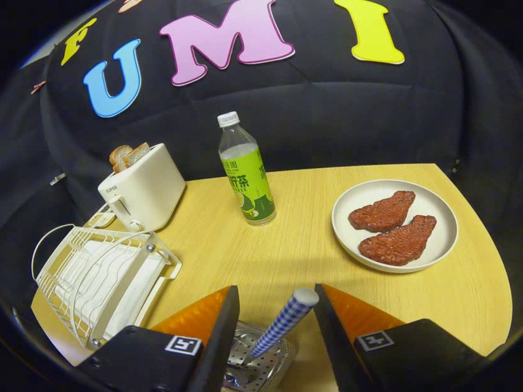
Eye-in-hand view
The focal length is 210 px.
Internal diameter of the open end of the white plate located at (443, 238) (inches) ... 7.6
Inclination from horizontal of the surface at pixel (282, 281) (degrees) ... 0
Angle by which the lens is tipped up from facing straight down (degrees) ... 56
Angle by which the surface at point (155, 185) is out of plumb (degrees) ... 0
